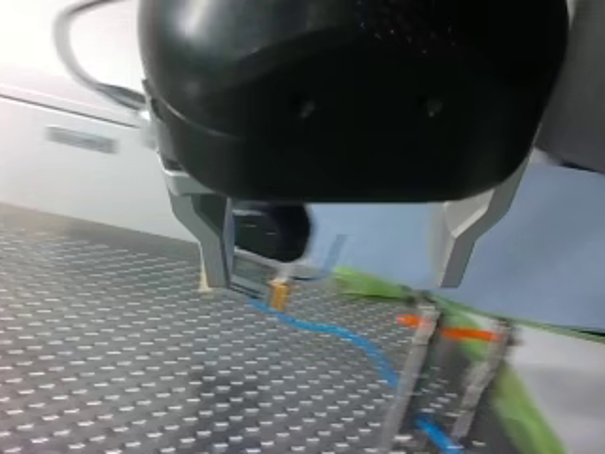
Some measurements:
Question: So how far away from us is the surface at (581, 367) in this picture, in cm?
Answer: Roughly 61.3 cm from the viewpoint.

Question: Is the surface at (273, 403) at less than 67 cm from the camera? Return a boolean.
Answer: True

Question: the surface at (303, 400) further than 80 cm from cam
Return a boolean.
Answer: False

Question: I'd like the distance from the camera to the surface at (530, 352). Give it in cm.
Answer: Close to 61.2 cm.

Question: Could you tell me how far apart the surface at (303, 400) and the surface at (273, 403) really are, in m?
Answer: ~0.026 m

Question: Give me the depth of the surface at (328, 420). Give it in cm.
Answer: Its depth is about 39.5 cm.

